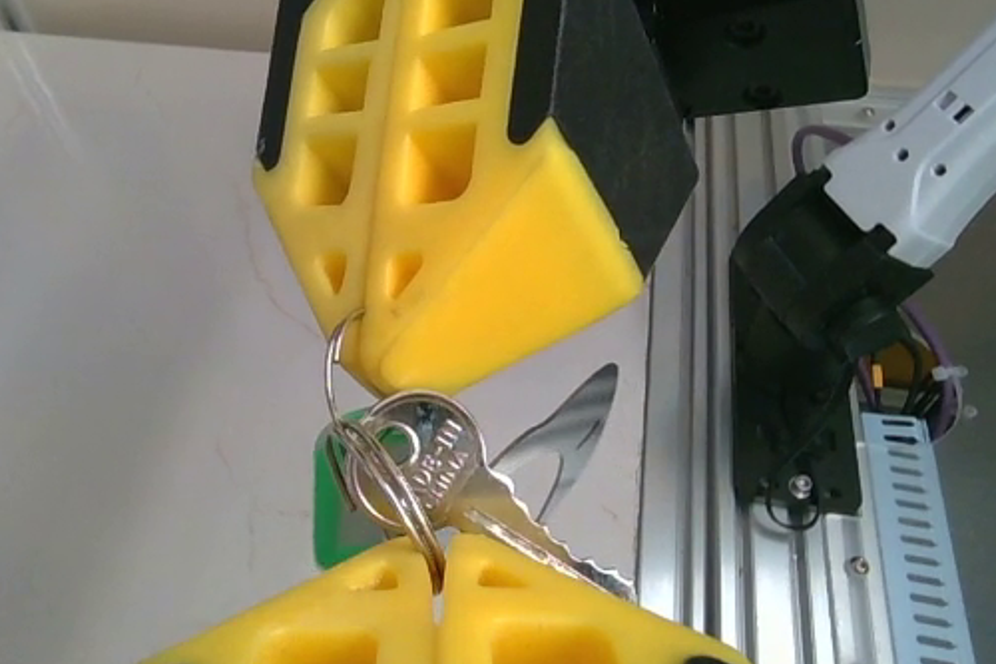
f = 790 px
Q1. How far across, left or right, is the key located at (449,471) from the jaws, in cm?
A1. It comes to 0.1 centimeters to the right.

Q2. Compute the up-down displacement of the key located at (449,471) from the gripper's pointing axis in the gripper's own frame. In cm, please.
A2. 0.3 centimeters up relative to the gripper axis.

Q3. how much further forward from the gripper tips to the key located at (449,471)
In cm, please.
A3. Approximately 1.7 centimeters.

